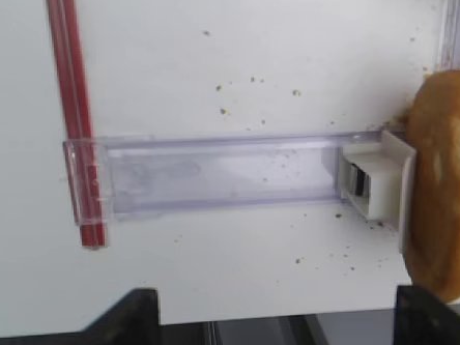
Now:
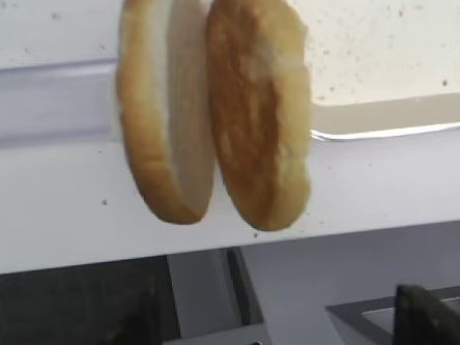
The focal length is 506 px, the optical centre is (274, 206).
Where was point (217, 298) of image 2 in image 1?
[267, 332]
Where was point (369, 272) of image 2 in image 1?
hidden
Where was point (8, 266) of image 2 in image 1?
[197, 315]
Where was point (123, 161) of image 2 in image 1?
[323, 224]
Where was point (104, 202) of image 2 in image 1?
[297, 261]
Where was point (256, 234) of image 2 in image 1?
hidden
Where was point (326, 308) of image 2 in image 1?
out of view
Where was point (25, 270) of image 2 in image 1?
[211, 320]
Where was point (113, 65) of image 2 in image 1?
[336, 139]
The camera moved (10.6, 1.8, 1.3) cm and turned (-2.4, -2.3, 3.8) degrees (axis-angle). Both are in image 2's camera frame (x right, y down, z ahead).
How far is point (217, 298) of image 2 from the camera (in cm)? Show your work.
Same point in image 1: (267, 332)
Lens distortion: small
Without the rotation = (267, 332) rotated by (2.4, 2.3, -3.8) degrees = (295, 309)
Shift in x = 295 - 217 = 78 px
Pixels from centre = 295 - 274 = 21 px
Depth = (focal length * move right - pixels from centre * move ahead) / shift = (506 * 10.6 - 21 * 1.3) / 78 = (5363.6 - 27.3) / 78 = 5336.3 / 78 = 68.4 cm
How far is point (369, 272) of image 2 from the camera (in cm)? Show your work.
Same point in image 1: hidden, so can't triangulate
Depth ~ 54.9 cm
